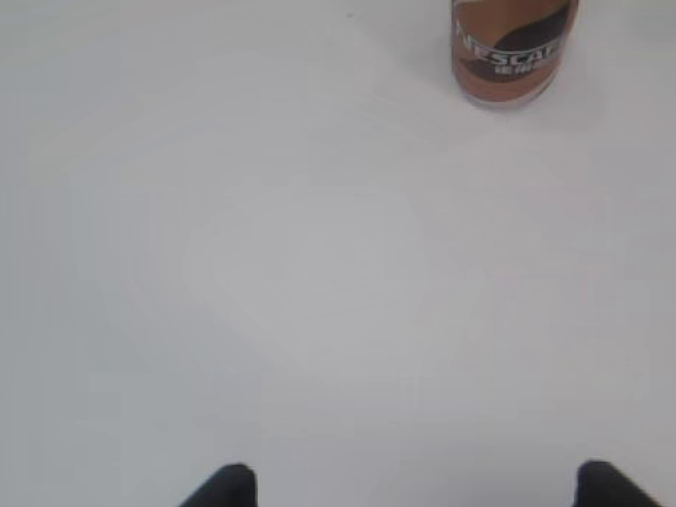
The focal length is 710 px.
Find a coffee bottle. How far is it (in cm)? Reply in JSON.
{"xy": [509, 42], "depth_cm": 31.6}
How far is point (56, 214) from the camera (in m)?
0.404
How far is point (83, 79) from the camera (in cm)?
41.0
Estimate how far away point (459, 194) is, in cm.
38.9
